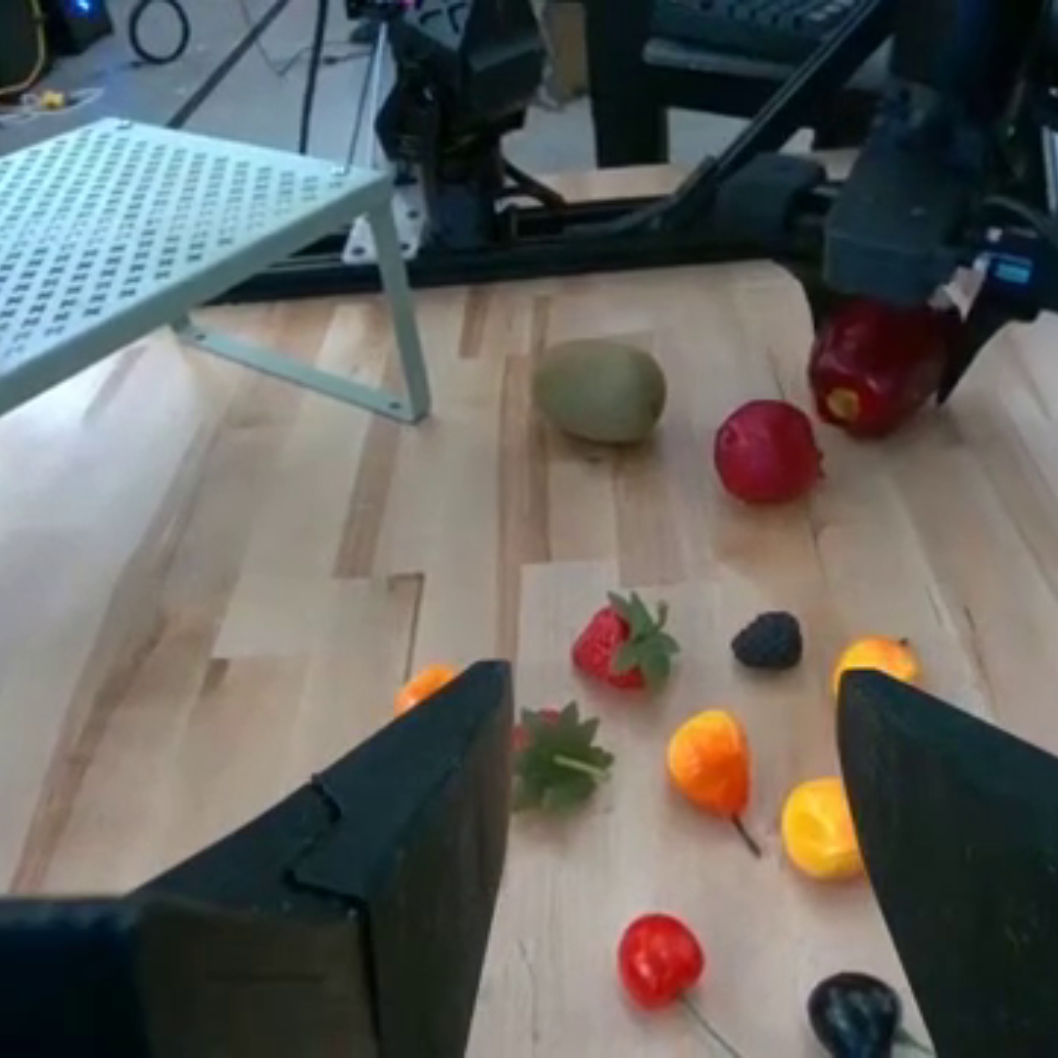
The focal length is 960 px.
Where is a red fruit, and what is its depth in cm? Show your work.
Location: (768, 456)
Opposite edges: (715, 452), (821, 452)
Span in the image = 821 - 715 = 106 px
Actual span ≈ 4.8 cm
Distance = focal length × actual span / span in the image = 960 × 4.8 / 106 = 43.5 cm
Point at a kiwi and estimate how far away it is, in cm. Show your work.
Location: (598, 377)
Opposite edges: (533, 383), (664, 399)
Span in the image = √((664 - 533)² + (399 - 383)²) = 132 px
Actual span ≈ 6.7 cm
Distance = focal length × actual span / span in the image = 960 × 6.7 / 132 = 48.7 cm
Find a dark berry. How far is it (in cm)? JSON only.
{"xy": [768, 648], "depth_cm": 36.4}
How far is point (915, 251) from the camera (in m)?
0.371
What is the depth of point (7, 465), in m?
0.521
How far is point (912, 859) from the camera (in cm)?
8.7
